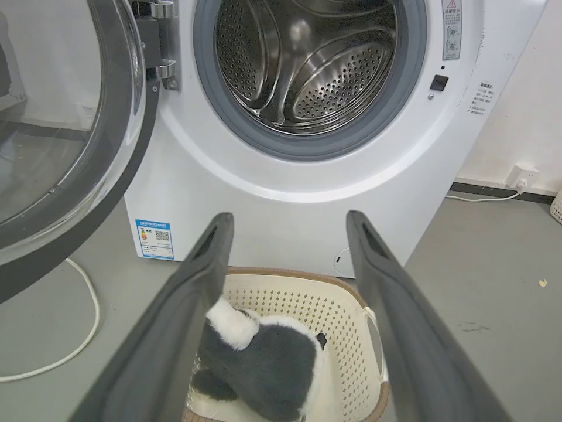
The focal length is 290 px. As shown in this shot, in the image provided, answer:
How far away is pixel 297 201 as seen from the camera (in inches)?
21.50

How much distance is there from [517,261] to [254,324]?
0.89 meters

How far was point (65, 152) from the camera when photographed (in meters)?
0.31

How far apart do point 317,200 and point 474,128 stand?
0.953 feet

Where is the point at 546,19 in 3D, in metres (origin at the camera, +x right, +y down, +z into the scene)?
(0.801, -0.581, 0.762)

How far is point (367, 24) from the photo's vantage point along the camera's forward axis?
669 mm

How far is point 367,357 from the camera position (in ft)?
1.42

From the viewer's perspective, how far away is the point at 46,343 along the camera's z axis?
516 mm

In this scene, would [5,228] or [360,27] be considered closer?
[5,228]

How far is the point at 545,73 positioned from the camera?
0.86m

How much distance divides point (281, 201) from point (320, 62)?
0.43m

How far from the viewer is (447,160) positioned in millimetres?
480

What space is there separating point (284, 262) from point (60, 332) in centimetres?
44.0

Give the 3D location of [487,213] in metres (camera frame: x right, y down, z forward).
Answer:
(0.805, 0.012, 1.063)

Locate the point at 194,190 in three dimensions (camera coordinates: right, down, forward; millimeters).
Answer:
(-160, -38, 536)

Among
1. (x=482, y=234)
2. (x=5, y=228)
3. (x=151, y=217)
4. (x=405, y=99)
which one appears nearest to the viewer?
(x=5, y=228)

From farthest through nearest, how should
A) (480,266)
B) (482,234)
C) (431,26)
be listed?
(482,234) > (480,266) > (431,26)

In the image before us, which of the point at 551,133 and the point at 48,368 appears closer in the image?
the point at 48,368

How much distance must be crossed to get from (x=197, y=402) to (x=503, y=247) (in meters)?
1.00

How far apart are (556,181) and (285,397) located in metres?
1.42

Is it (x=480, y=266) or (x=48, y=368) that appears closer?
(x=48, y=368)

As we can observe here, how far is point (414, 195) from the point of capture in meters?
0.53

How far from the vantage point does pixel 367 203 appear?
541 millimetres
